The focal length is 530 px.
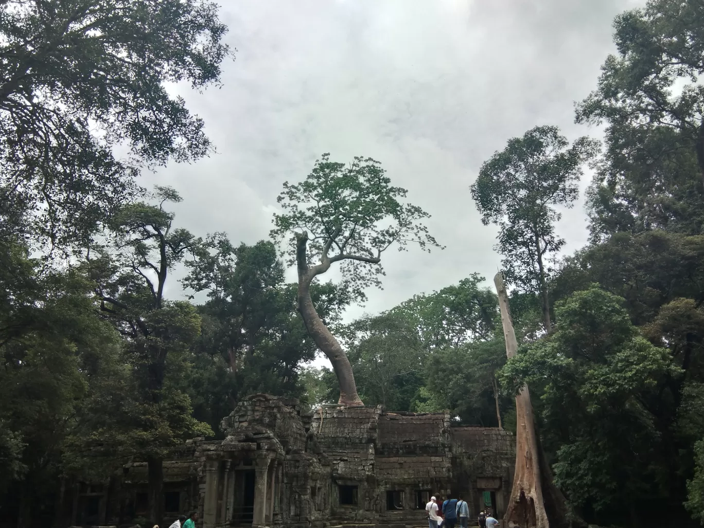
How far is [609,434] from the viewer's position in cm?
1594

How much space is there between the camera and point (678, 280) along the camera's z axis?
1914 cm

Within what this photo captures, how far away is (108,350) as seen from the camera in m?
19.6

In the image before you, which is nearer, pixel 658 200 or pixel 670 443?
pixel 670 443

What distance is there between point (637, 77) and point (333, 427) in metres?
18.5

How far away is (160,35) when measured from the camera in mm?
11094

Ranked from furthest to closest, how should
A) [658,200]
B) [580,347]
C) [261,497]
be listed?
[658,200] > [580,347] > [261,497]

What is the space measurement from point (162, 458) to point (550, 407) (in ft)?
44.6

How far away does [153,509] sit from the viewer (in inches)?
727

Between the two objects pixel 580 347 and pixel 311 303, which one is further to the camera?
pixel 311 303

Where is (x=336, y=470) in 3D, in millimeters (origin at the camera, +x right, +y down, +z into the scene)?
(-531, 7208, 18625)

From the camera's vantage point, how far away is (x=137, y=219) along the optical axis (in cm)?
2214

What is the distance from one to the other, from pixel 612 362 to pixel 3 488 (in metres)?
19.5

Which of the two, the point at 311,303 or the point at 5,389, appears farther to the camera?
the point at 311,303

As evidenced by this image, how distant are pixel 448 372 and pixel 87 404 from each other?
20.0 meters

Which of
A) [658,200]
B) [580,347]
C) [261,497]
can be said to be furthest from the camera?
[658,200]

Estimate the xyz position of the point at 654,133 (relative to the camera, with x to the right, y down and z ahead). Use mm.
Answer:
(12919, -5587, 22719)

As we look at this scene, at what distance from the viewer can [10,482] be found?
1880 cm

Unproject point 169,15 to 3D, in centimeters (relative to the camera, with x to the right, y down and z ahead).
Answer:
(-381, -518, 1109)

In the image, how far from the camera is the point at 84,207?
11805 mm

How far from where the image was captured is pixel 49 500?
21.0 metres

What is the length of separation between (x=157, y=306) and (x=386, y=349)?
16084 mm

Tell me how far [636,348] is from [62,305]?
16285 millimetres
